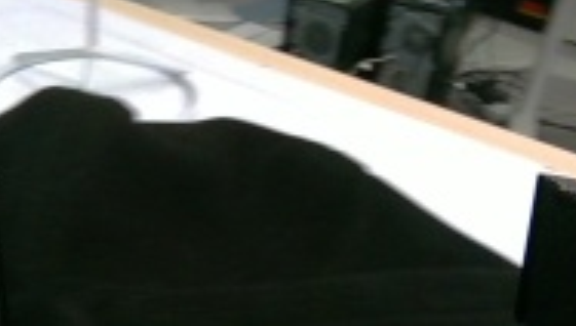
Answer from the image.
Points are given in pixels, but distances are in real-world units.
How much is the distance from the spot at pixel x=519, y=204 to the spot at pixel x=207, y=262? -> around 24.0 cm
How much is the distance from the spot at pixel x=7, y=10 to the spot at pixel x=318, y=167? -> around 41.2 cm
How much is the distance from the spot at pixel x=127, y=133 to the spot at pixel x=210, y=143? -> around 4.2 cm
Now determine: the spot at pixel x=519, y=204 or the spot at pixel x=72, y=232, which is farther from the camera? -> the spot at pixel x=519, y=204
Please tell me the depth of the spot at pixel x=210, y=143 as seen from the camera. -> around 21.6 cm
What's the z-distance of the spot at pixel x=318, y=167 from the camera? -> around 22.8 cm
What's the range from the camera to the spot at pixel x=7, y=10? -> around 53.5 cm
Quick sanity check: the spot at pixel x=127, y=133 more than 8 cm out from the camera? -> yes
